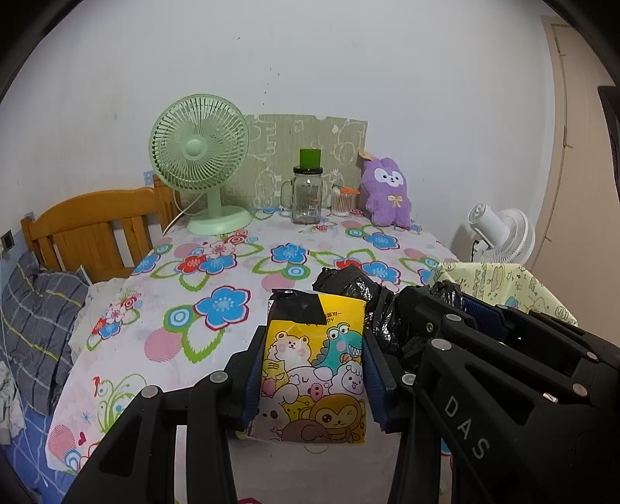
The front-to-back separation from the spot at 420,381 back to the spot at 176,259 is 35.6cm.
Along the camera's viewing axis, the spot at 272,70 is 47.5cm out.
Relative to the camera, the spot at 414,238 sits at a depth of 56.1cm.
